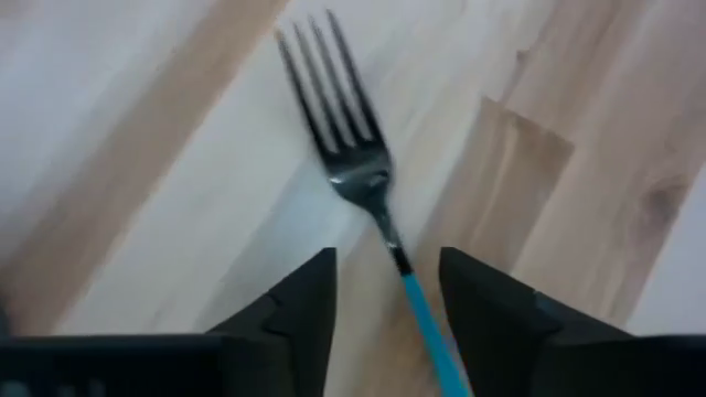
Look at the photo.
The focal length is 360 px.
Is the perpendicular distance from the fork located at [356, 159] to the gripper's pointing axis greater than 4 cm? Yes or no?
no
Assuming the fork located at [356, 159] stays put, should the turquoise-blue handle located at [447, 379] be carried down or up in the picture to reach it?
up
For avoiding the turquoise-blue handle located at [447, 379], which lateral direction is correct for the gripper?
left
